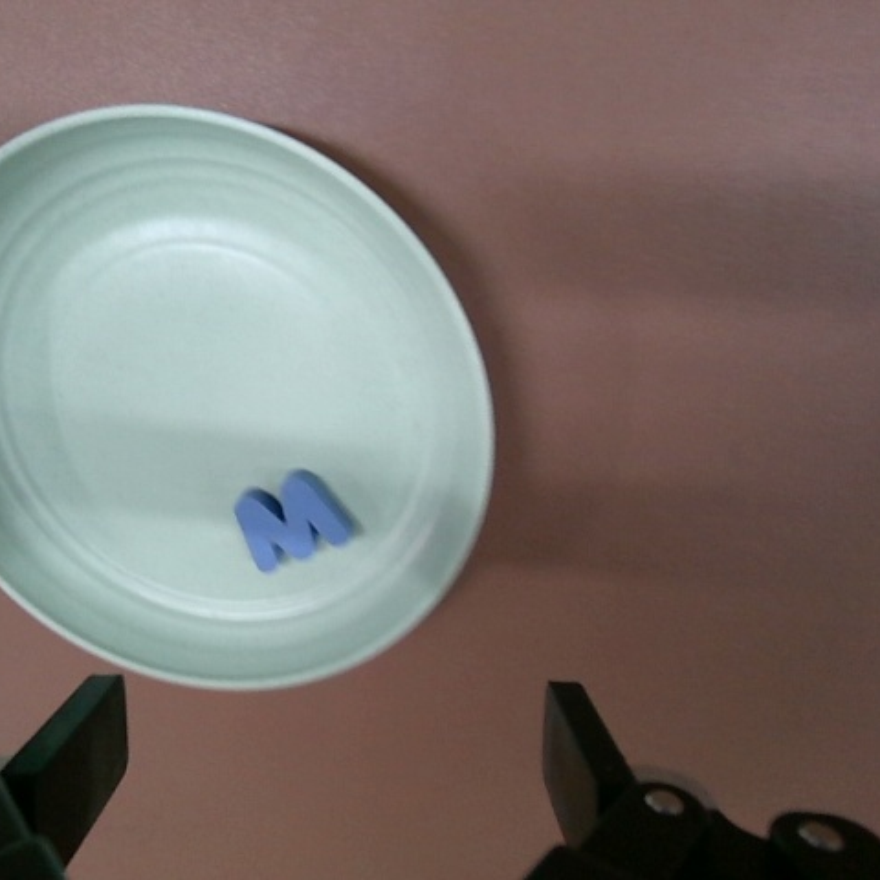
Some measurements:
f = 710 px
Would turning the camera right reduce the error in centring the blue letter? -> no
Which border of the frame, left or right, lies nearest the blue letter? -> left
